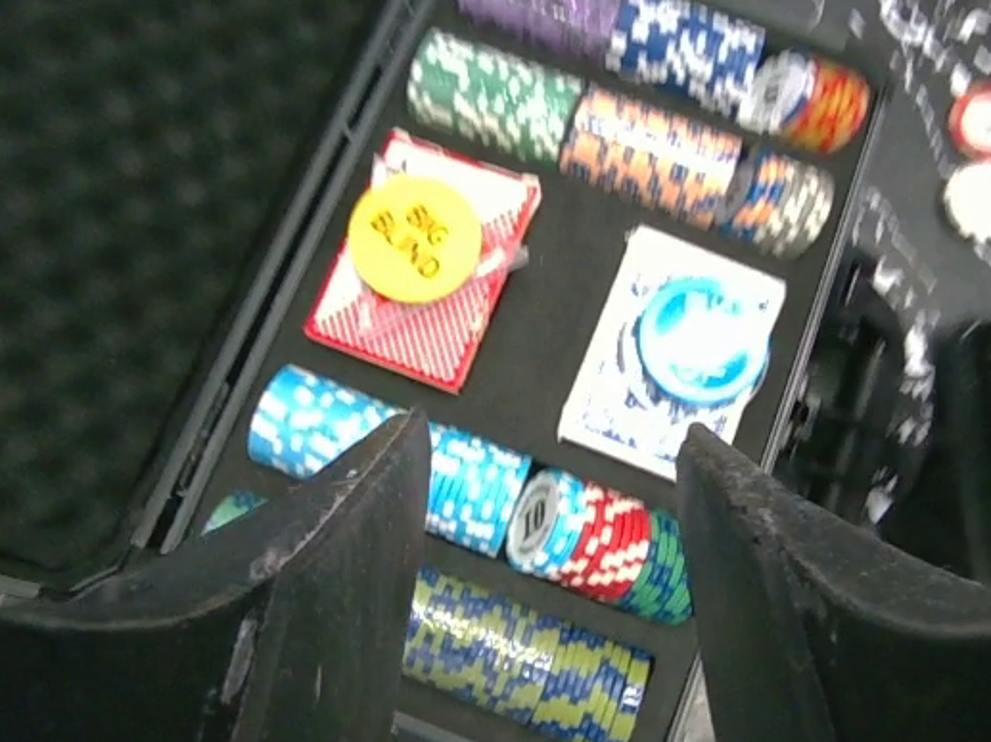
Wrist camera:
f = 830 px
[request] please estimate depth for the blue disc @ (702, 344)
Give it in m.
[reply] Roughly 0.31 m from the viewpoint.
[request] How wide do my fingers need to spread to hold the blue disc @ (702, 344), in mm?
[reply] roughly 49 mm
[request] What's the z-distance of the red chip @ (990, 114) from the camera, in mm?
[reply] Close to 417 mm.
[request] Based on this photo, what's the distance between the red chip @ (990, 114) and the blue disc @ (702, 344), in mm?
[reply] ~227 mm
